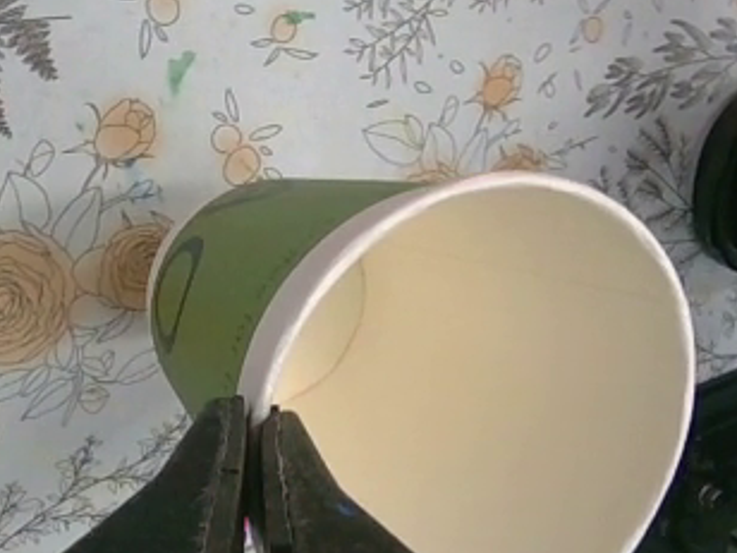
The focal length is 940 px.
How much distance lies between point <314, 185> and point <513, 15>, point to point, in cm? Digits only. 15.4
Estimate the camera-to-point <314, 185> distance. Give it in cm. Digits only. 20.8
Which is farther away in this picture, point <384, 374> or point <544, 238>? point <384, 374>
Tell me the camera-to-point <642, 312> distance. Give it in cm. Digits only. 18.0
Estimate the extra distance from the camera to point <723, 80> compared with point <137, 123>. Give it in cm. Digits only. 15.1
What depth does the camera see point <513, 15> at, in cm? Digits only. 33.2
